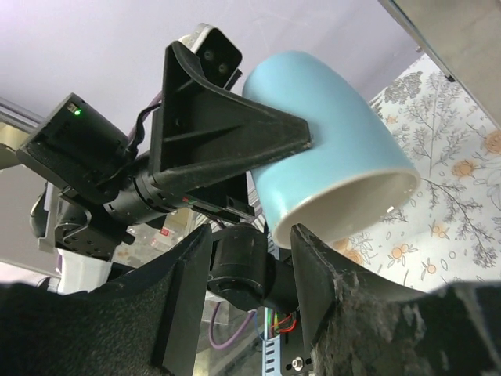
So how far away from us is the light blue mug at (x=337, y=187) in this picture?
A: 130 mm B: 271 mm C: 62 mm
A
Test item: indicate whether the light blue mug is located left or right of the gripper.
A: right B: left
A
